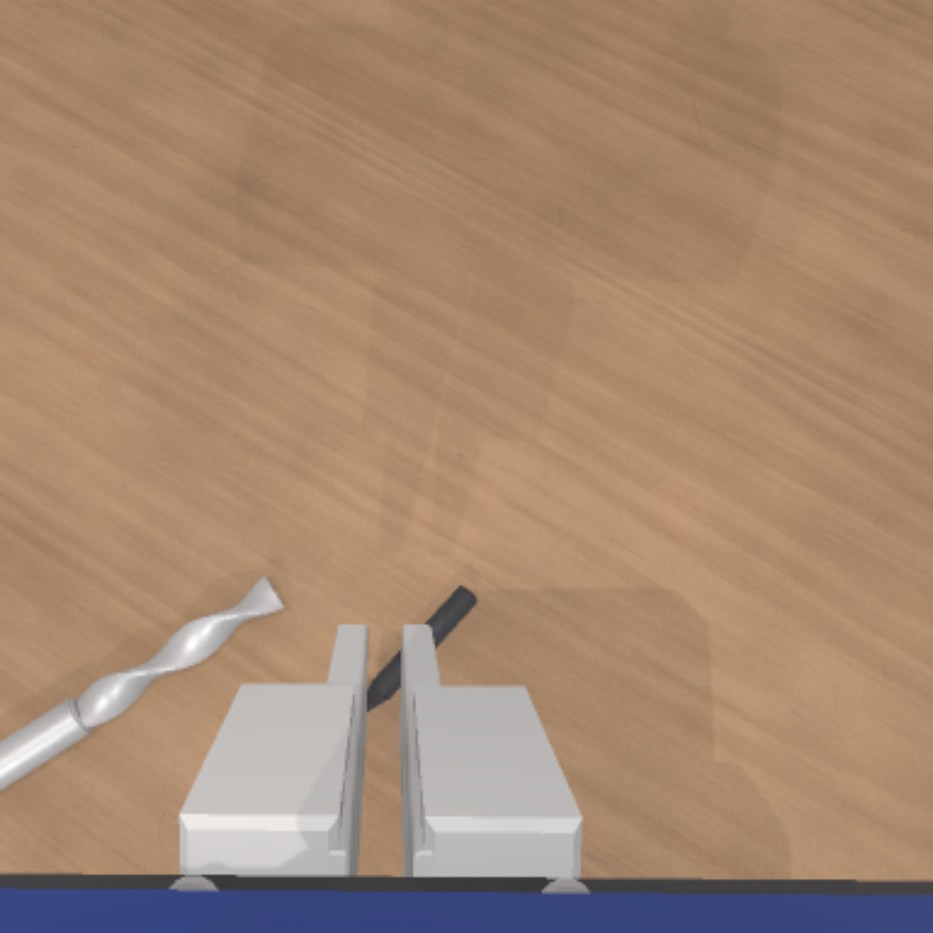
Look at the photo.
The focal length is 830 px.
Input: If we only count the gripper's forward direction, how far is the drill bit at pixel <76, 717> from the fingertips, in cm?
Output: 2.5
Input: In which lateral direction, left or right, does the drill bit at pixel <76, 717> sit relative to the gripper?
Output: left
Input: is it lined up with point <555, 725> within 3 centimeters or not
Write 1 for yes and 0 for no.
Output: 0
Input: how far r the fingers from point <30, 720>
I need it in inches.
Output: 3.5
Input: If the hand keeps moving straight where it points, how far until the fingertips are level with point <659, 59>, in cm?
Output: 9.8
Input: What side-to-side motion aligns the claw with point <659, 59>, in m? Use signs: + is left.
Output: -0.079
